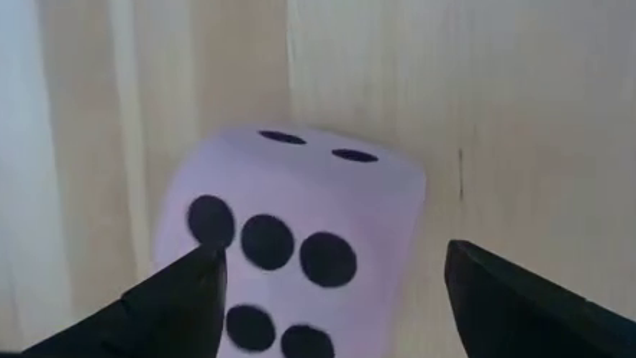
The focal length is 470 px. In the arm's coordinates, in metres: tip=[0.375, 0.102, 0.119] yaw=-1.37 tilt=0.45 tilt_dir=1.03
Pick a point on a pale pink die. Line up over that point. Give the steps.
Pale pink die: at (288, 259)
Spot straight below the gripper: (358, 237)
Offset right in the image ≈ -0.021 m
Offset up in the image ≈ -0.008 m
Image right, in the arm's axes = (cos(yaw), sin(yaw)) = (cos(-1.37), sin(-1.37)) = (0.199, -0.980)
Image up, in the arm's axes = (-sin(yaw), cos(yaw)) = (0.980, 0.199)
Move = offset right * image right + offset up * image up = -0.021 * (0.199, -0.980) + (-0.008) * (0.980, 0.199) = (-0.012, 0.019) m
Goal = tip + move = (0.375, 0.102) + (-0.012, 0.019) = (0.363, 0.121) m
Length of the move = sqrt((-0.012)^2 + 0.019^2) = 0.022 m
Already lined up (within 0.02 m)? 0.022 >= 0.02, so no
